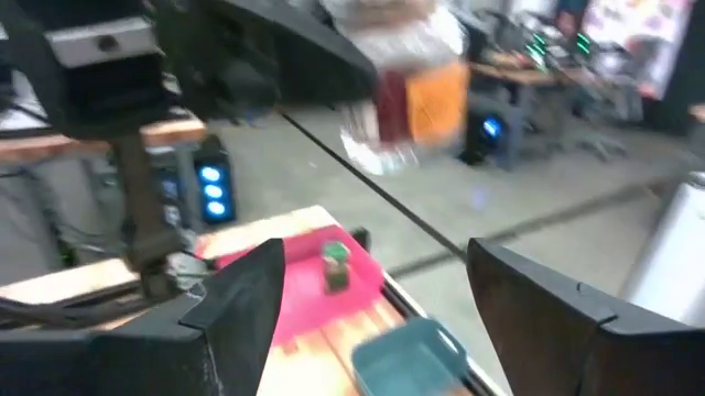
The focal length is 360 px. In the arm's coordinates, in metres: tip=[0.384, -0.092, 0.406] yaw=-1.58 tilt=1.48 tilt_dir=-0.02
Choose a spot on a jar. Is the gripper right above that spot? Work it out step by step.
Jar: pixel (404, 125)
Going straight down, the gripper lands: below the picture
Offset right in the picture: about 0.006 m
Offset up in the picture: about 0.019 m
Picture right, in the arm's axes = (cos(yaw), sin(yaw)) = (cos(-1.58), sin(-1.58)) = (-0.009, -1.000)
Picture up, in the arm's axes = (-sin(yaw), cos(yaw)) = (1.000, -0.009)
Move = offset right * picture right + offset up * picture up = 0.006 * (-0.009, -1.000) + 0.019 * (1.000, -0.009) = (0.019, -0.006) m
Target = tip + move = (0.384, -0.092) + (0.019, -0.006) = (0.403, -0.098) m
Distance to move = sqrt(0.019^2 + (-0.006)^2) = 0.01992 m
Lined up (within 0.02 m)? 0.01992 < 0.02, so yes
